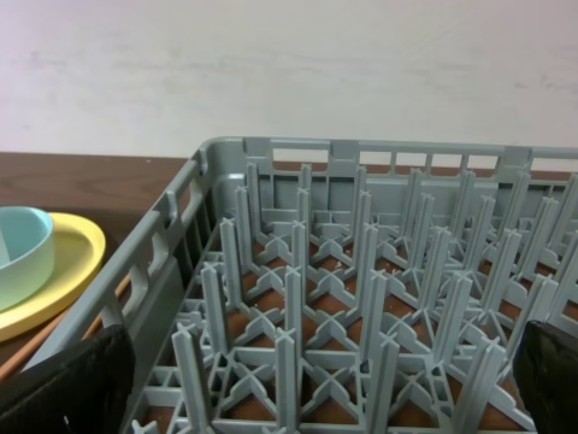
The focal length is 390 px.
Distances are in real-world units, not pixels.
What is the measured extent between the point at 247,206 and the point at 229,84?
10.97 inches

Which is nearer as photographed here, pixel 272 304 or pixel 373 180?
pixel 272 304

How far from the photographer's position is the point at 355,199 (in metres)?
0.415

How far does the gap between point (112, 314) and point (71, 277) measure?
16.4cm

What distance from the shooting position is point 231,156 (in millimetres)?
432

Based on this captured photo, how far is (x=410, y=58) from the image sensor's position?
53.9 centimetres

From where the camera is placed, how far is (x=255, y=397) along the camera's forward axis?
26.1 cm

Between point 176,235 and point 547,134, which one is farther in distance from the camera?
point 547,134

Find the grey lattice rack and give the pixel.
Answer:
[441, 157]

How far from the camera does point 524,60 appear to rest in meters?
0.519

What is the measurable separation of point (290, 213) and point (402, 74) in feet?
0.923

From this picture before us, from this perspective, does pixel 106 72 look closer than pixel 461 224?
No

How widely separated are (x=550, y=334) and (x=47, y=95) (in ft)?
2.390

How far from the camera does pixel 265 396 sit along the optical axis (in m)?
0.255

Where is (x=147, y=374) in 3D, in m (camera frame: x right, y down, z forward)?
(-0.095, 0.107, 0.272)

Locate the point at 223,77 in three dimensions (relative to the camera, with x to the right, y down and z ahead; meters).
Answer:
(-0.096, -0.206, 0.584)

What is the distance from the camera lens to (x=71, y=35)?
58.0cm

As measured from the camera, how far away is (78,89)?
61.8 centimetres
